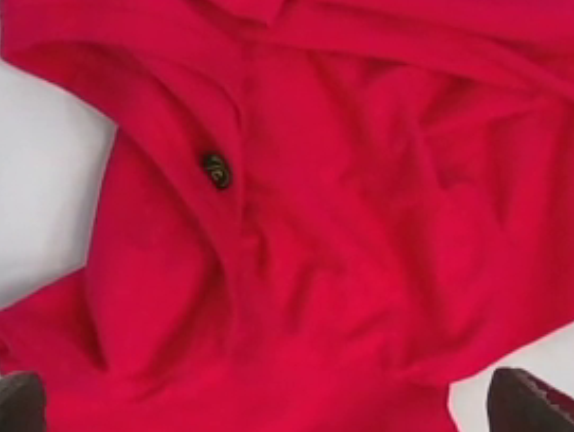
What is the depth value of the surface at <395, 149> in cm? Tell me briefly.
About 38.3 cm from the camera.
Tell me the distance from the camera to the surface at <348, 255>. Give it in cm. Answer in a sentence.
The camera is 38.1 cm from the surface at <348, 255>.
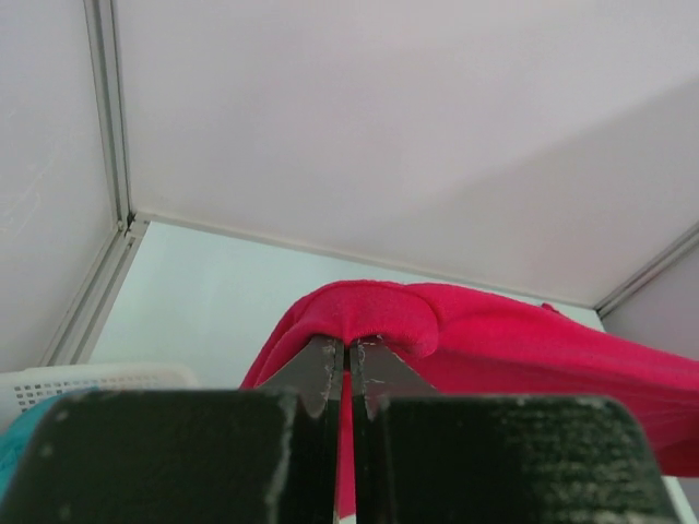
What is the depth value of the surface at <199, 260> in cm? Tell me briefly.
About 83.1 cm from the camera.
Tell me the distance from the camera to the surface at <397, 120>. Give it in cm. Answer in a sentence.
The camera is 73.0 cm from the surface at <397, 120>.
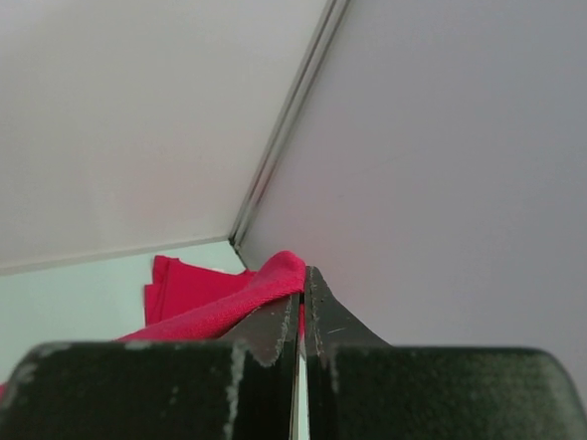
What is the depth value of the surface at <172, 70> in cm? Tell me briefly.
About 58.2 cm from the camera.
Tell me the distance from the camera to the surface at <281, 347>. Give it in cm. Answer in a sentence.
The camera is 7.2 cm from the surface at <281, 347>.
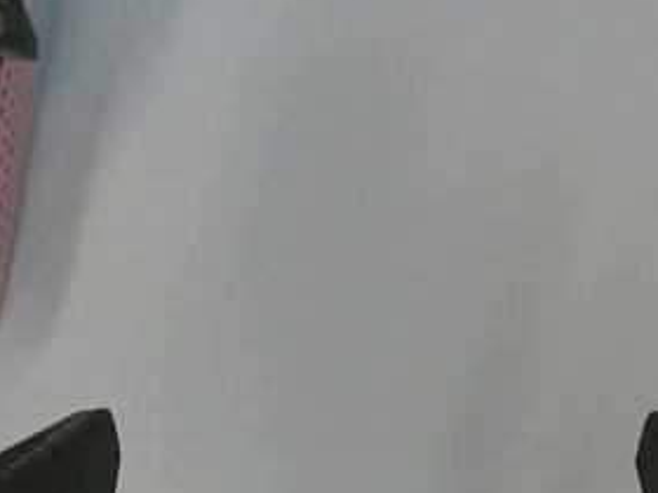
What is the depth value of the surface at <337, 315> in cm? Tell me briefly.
About 47.5 cm from the camera.
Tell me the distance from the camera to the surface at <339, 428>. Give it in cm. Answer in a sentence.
The camera is 45.7 cm from the surface at <339, 428>.
